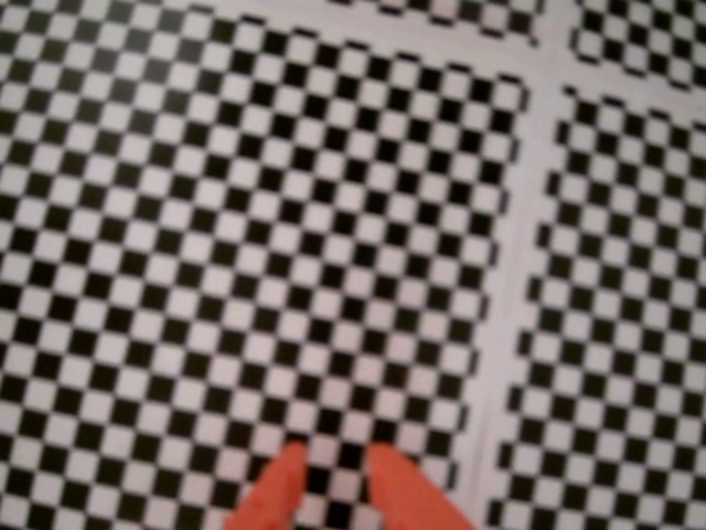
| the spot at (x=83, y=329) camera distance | 8.6 cm |
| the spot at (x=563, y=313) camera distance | 9.2 cm |
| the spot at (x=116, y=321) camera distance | 8.7 cm |
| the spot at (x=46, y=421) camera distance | 8.5 cm |
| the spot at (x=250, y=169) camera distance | 9.1 cm |
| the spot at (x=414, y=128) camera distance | 9.3 cm |
